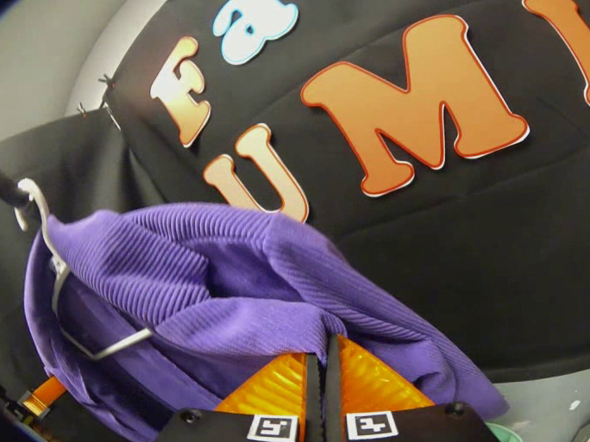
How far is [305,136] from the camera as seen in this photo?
563 millimetres

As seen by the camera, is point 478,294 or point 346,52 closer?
point 346,52

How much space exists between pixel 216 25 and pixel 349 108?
1.509 ft

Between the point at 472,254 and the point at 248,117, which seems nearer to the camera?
the point at 472,254

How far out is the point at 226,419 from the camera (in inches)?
2.47

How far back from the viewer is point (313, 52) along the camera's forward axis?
1.544ft

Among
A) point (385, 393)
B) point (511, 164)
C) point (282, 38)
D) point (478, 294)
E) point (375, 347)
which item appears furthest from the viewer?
point (478, 294)

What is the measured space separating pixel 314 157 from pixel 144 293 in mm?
508

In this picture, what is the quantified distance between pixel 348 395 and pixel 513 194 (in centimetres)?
55.0

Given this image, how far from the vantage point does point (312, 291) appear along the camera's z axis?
5.38 inches

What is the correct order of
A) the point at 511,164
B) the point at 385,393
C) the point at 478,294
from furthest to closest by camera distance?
the point at 478,294 > the point at 511,164 > the point at 385,393

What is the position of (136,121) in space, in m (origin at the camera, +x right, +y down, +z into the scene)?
(-0.568, -0.398, 0.806)

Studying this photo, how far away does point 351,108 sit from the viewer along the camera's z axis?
1.605ft

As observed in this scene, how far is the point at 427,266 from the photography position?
60.5 cm

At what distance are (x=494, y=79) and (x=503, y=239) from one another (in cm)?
38.1

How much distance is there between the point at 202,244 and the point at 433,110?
0.474m

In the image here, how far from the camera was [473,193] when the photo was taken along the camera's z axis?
46.4 centimetres

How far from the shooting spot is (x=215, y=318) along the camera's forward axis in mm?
131

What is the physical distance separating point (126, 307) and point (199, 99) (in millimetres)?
695

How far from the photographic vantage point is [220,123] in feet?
2.155

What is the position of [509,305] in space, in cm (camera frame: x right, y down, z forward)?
(57.3, 26.3, 54.9)

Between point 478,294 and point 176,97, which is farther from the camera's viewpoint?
point 176,97

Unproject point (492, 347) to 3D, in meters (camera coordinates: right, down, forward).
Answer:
(0.648, 0.486, 0.656)
